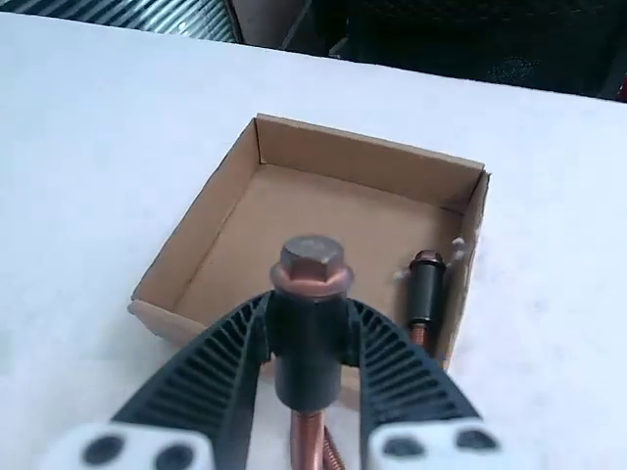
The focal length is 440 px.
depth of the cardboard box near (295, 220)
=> Approx. 11.7in.
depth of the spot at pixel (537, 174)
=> Approx. 12.4in.
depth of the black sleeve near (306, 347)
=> Approx. 4.7in.
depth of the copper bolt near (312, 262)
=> Approx. 4.5in.
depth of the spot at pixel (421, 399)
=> Approx. 3.5in.
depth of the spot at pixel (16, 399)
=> Approx. 9.5in.
